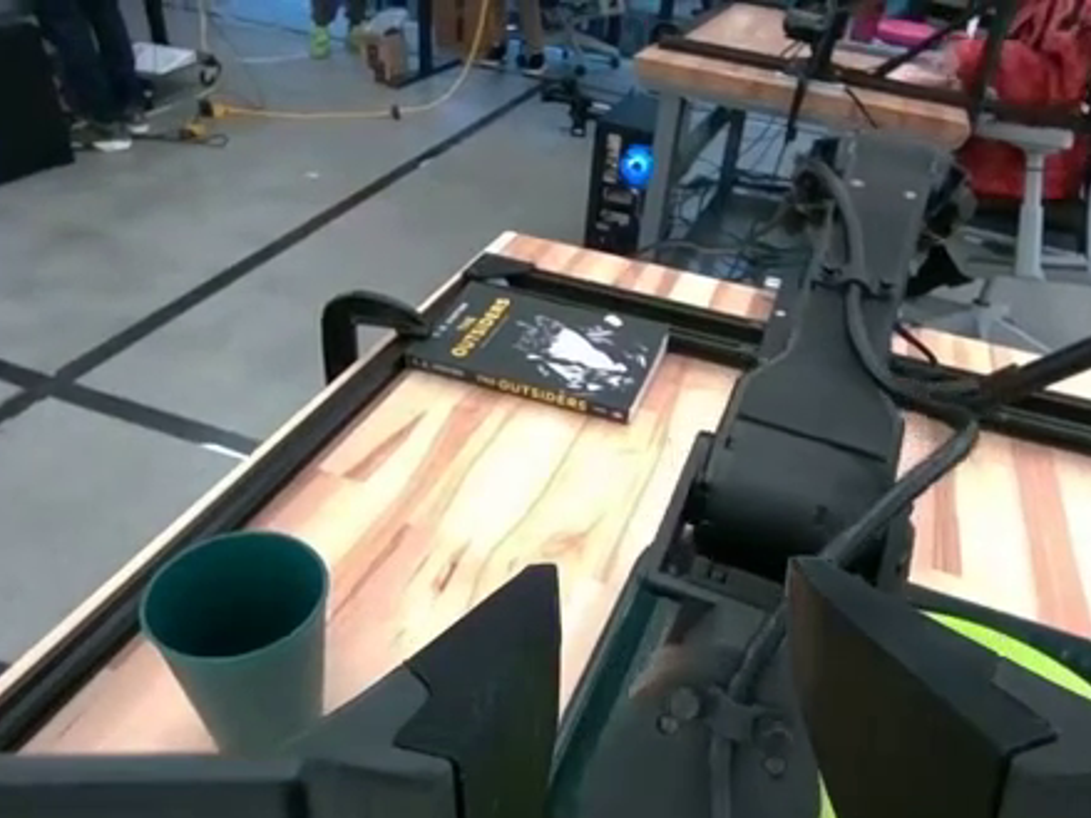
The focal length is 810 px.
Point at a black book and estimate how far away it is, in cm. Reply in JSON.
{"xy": [570, 356], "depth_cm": 74.3}
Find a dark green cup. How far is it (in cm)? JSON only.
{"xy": [232, 605], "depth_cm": 41.2}
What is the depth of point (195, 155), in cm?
333.5
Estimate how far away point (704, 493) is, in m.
0.277
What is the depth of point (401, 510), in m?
0.581
